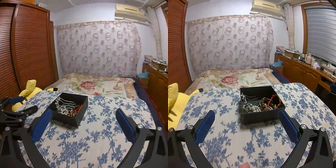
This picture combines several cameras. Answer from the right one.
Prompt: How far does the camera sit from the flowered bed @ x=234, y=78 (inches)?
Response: About 44.9 inches.

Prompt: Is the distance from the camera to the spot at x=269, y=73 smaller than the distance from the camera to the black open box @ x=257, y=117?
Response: No.

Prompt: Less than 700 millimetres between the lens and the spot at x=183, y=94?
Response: Yes.

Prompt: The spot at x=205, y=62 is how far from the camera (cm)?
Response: About 176.7 centimetres.

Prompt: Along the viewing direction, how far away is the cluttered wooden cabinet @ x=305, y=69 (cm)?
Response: About 126.3 centimetres.

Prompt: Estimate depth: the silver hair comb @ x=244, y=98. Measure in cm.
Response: About 25.2 centimetres.

